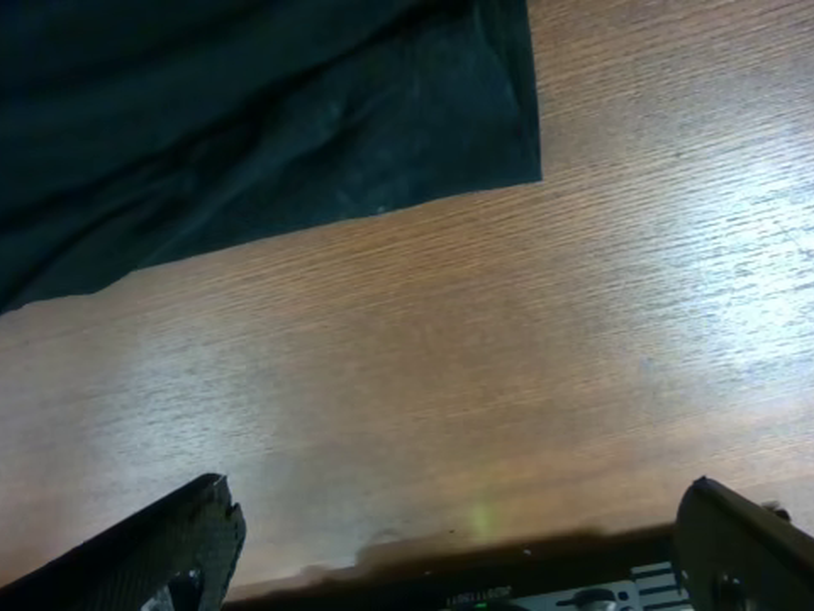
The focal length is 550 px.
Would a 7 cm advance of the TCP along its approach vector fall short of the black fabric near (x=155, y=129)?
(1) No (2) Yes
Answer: (2) Yes
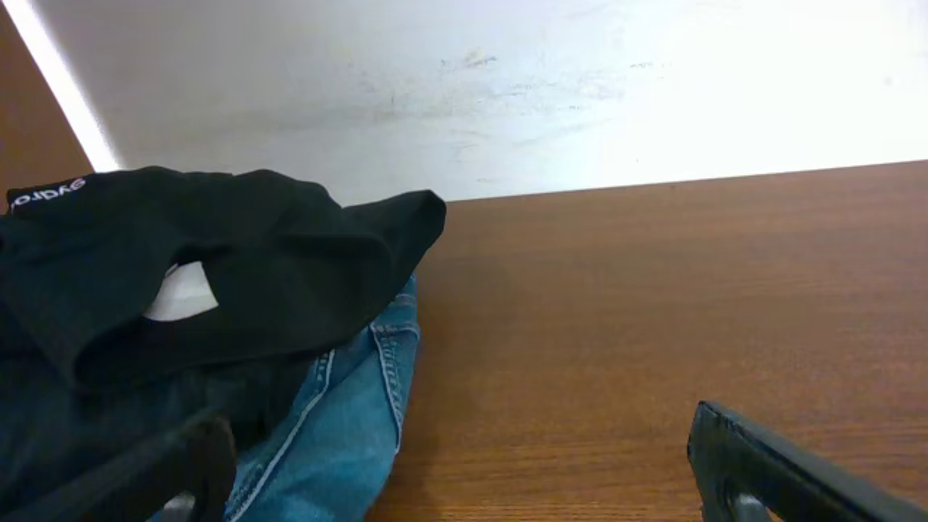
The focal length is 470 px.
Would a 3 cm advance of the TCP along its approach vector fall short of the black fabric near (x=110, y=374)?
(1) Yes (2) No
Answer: (1) Yes
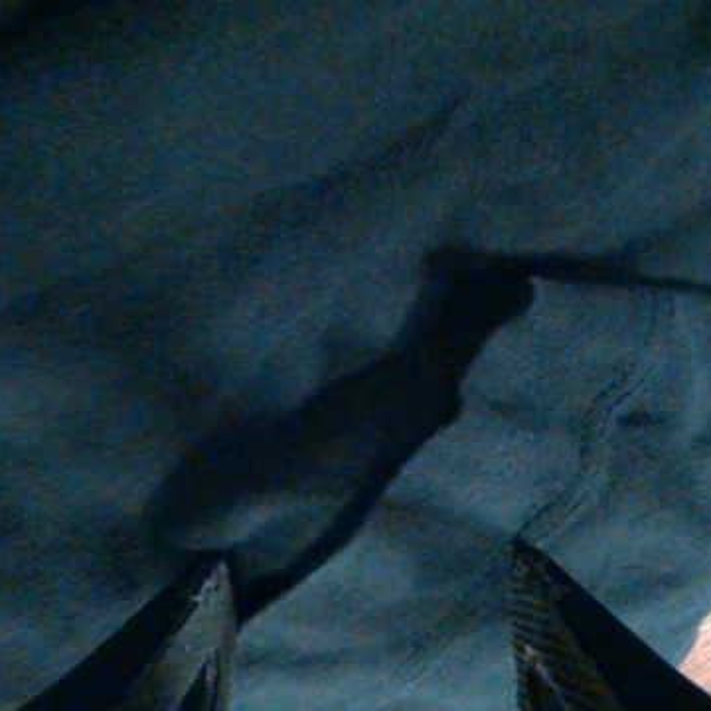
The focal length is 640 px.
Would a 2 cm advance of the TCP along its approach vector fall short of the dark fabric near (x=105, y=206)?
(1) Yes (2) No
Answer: (2) No
